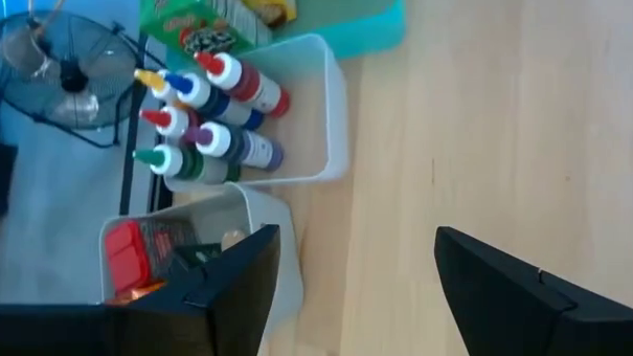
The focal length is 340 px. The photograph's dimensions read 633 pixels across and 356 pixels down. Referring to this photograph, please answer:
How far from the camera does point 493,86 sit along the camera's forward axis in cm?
28.7

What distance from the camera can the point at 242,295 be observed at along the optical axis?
0.074 m

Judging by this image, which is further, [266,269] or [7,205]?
[7,205]

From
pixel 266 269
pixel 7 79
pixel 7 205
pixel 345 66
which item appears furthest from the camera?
pixel 7 205

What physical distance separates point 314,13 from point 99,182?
1848 millimetres

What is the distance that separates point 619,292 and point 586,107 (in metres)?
0.139

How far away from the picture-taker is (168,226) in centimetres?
37.4

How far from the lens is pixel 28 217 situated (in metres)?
2.057

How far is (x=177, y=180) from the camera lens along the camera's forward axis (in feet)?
1.106

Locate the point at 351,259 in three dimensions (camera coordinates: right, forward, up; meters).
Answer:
(0.033, 0.323, -0.078)

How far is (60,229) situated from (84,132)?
2.032 ft

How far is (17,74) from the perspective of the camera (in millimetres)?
1378

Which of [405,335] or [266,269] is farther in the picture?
[405,335]

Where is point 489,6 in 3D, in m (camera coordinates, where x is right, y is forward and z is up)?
(0.154, 0.296, 0.152)

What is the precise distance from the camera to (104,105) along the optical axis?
1.598 m

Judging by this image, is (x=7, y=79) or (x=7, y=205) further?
(x=7, y=205)

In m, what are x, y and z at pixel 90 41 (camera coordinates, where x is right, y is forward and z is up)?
(-0.914, 1.386, 0.552)

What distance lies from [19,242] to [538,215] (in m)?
2.700

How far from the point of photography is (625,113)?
245 mm

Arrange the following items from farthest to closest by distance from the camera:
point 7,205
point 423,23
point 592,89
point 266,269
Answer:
point 7,205 → point 423,23 → point 592,89 → point 266,269

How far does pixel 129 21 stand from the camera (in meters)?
1.861

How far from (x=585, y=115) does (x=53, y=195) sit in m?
2.443

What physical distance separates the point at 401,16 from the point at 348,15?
0.086 metres
